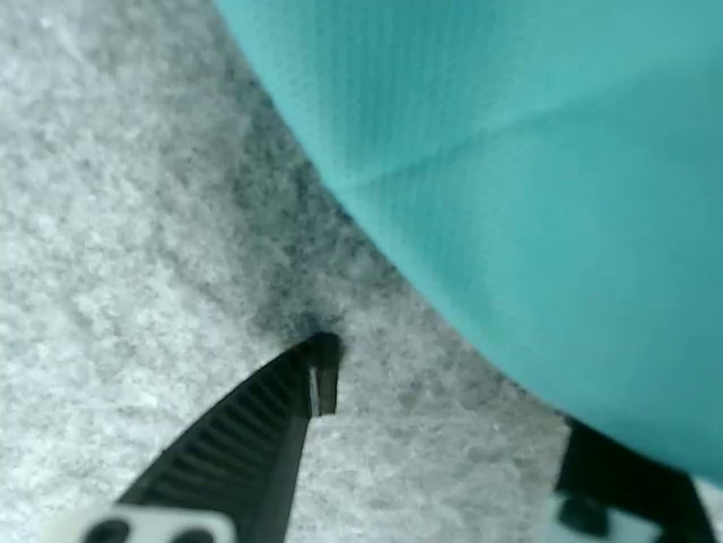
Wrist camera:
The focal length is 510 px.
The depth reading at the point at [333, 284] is 3.9 inches.
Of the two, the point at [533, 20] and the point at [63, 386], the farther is the point at [63, 386].
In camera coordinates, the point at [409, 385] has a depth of 4.7 inches.
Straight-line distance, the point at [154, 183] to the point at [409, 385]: 2.8 inches.
